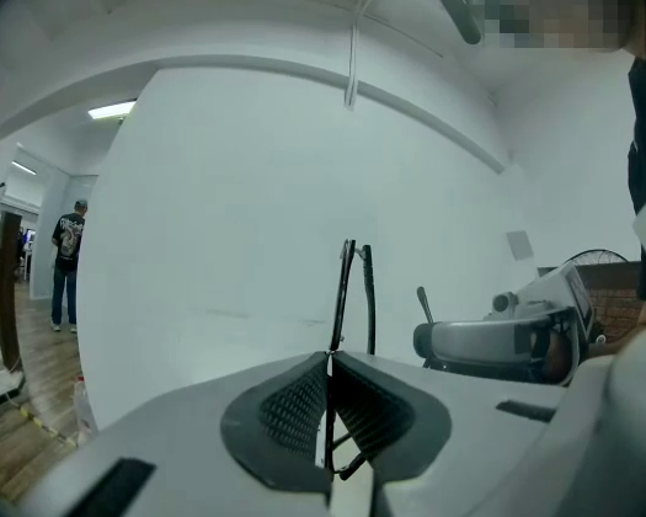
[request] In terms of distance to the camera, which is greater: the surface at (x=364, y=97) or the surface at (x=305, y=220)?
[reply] surface at (x=364, y=97)
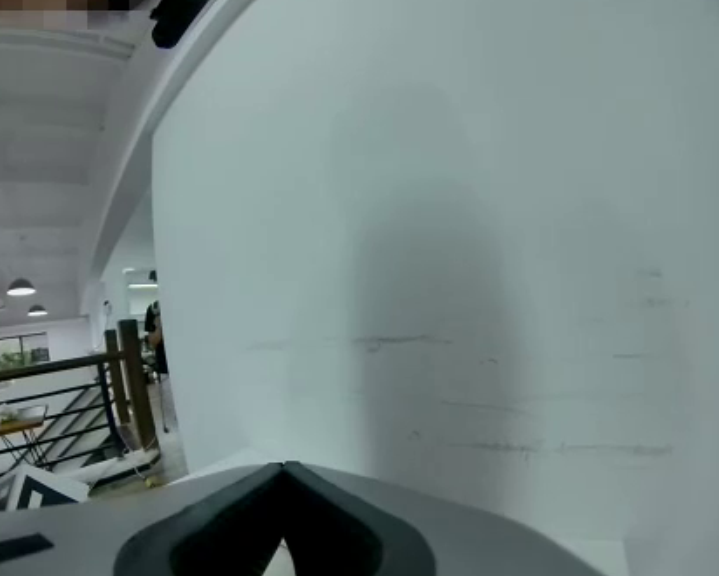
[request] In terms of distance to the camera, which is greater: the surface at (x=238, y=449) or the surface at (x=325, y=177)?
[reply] surface at (x=238, y=449)
